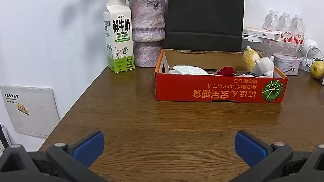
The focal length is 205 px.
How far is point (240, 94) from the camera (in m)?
0.466
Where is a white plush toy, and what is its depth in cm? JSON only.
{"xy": [264, 65], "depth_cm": 48.8}
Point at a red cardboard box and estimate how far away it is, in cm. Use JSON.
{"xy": [221, 87], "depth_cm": 46.2}
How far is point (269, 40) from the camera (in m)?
0.637
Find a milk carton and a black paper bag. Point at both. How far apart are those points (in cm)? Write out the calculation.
Milk carton: pixel (118, 35), depth ~ 61.9 cm
Black paper bag: pixel (205, 11), depth ~ 62.7 cm
Difference across the image ~ 28.8 cm
Depth difference = 62.7 - 61.9 = 0.8 cm
Distance = sqrt(difference across the image**2 + depth difference**2) = sqrt(28.8**2 + 0.8**2) = 28.8 cm
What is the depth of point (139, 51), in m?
0.691
